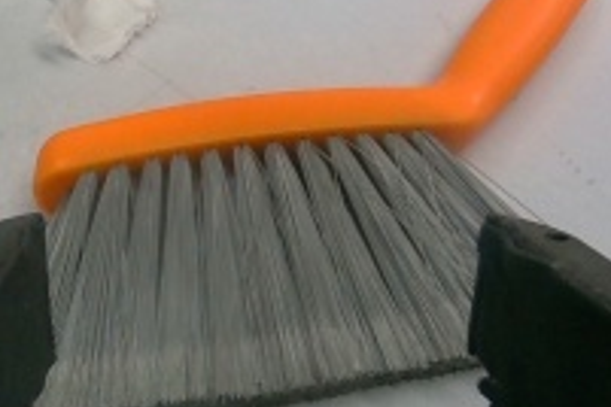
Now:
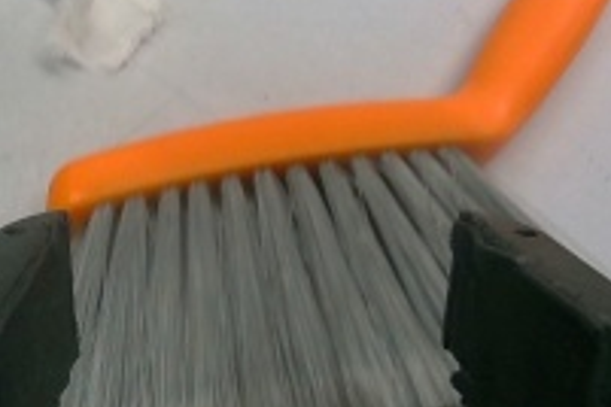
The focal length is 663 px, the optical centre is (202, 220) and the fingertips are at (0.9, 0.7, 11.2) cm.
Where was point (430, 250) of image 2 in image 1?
[399, 223]
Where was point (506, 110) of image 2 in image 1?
[480, 101]
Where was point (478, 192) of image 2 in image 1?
[450, 174]
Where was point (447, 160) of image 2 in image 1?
[419, 143]
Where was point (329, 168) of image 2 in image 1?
[306, 147]
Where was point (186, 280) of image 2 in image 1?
[164, 242]
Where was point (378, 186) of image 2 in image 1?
[352, 164]
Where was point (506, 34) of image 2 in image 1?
[481, 34]
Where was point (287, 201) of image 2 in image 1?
[263, 175]
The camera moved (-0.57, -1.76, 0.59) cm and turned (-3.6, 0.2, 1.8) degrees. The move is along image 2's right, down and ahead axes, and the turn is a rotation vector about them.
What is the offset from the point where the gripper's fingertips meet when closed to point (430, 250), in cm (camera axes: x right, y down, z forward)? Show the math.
In image 1: (399, 223)
Lens distortion: small
Without the rotation = (399, 223) rotated by (3.6, -0.2, -1.8) degrees = (396, 175)
Shift in y = 175 - 250 = -75 px
Pixels from centre = 175 - 220 = -45 px
Depth = (focal length × move down - pixels from centre × move ahead) / shift = (663 × (-1.76) - (-45) × 0.59) / (-75) = (-1166.88 - (-26.55)) / (-75) = -1140.33 / (-75) = 15.2 cm
Right of the camera = (x - centre x) × depth / focal length = (430 - 202) × 15.2 / 663 = 5.2 cm
Down from the camera = (y - centre y) × depth / focal length = (250 - 220) × 15.2 / 663 = 0.7 cm
From the fingertips = (right, down, depth) - fingertips = (5.2, 0.7, 15.2) - (0.9, 0.7, 11.2) = (4.3, 0.0, 4.0) cm
Between the fingers? no
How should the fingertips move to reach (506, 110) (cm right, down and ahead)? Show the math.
In image 1: (480, 101)
Lens distortion: small
Without the rotation = (480, 101) rotated by (3.6, -0.2, -1.8) degrees = (477, 49)
Shift in y = 49 - 110 = -61 px
Pixels from centre = 49 - 220 = -171 px
Depth = (focal length × move down - pixels from centre × move ahead) / shift = (663 × (-1.76) - (-171) × 0.59) / (-61) = (-1166.88 - (-100.89)) / (-61) = -1065.99 / (-61) = 17.5 cm
Right of the camera = (x - centre x) × depth / focal length = (506 - 202) × 17.5 / 663 = 8.0 cm
Down from the camera = (y - centre y) × depth / focal length = (110 - 220) × 17.5 / 663 = -2.9 cm
From the fingertips = (right, down, depth) - fingertips = (8.0, -2.9, 17.5) - (0.9, 0.7, 11.2) = (7.1, -3.6, 6.3) cm
Between the fingers? no
